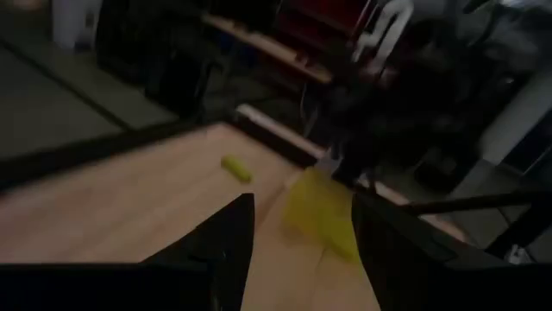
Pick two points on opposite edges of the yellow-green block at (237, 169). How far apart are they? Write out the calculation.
Real span ≈ 8.1 cm
Opposite edges: (222, 157), (251, 180)
Span in the image = √((251 − 222)² + (180 − 157)²) = 37 px
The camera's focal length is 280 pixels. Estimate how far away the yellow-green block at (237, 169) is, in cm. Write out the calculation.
Depth = focal length × real span ÷ span in the image = 280 × 8.1 ÷ 37 = 61.3 cm
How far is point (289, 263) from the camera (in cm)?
44.0
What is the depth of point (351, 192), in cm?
61.0
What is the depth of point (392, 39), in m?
2.243
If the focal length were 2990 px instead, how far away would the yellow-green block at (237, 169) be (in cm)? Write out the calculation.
Depth = focal length × real span ÷ span in the image = 2990 × 8.1 ÷ 37 = 654.6 cm
